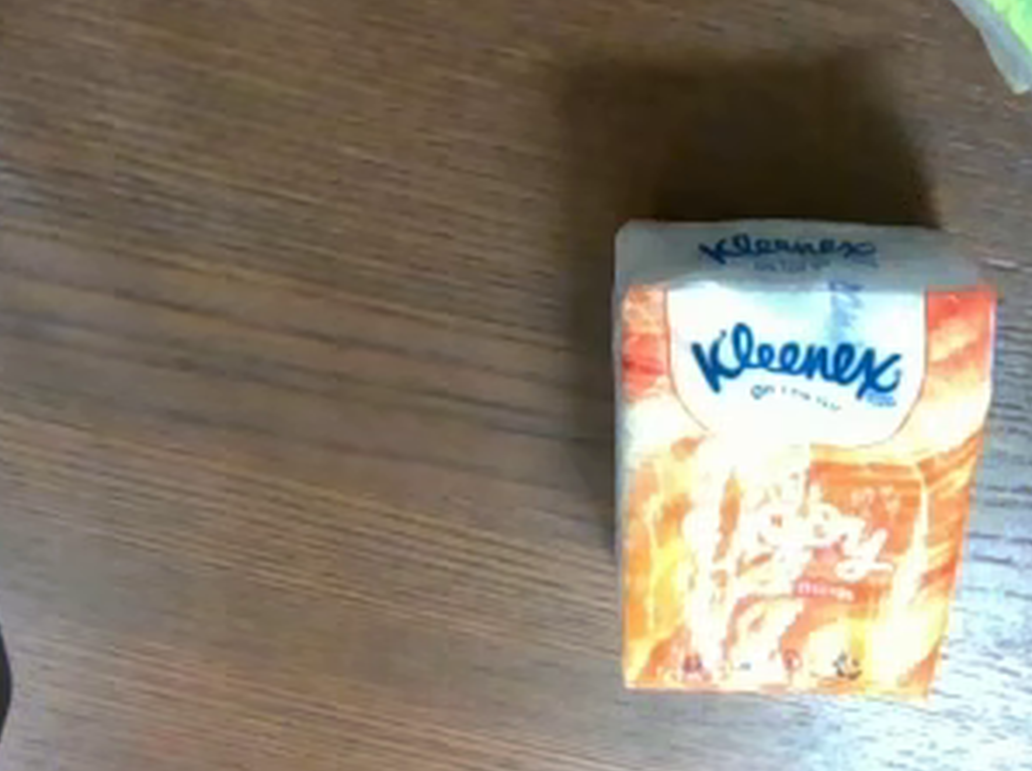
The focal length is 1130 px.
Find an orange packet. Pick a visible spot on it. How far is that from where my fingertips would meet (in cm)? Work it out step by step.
Where the fingertips would meet: at (551, 630), depth ≈ 9.5 cm
Orange packet: at (804, 328), depth ≈ 15.5 cm
Ahead = object depth - fingertip depth = 15.5 - 9.5 = 6.0 cm
Right of the fingertips ≈ 3.4 cm
Down from the fingertips ≈ -2.0 cm
Distance = √(ahead² + right² + down²) = √(6.0² + 3.4² + (-2.0)²) = 7.2 cm
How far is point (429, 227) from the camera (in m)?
0.18
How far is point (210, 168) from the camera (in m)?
0.18
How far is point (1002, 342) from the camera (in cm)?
18.8
